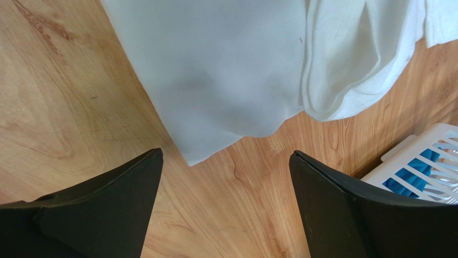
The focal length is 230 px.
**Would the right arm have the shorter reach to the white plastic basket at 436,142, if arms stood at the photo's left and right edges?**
yes

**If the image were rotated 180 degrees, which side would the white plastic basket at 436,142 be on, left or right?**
left

